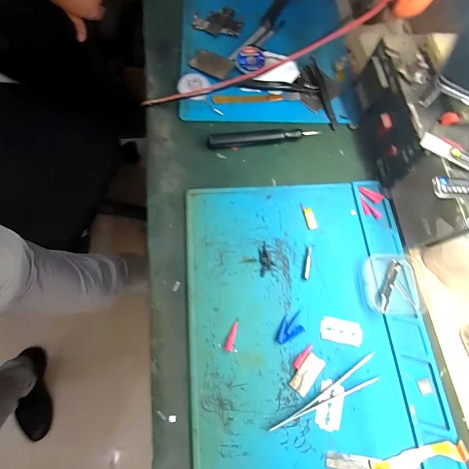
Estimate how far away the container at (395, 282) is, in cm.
30.9
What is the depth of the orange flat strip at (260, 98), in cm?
39.4
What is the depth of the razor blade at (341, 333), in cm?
29.6
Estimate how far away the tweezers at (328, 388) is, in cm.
27.3
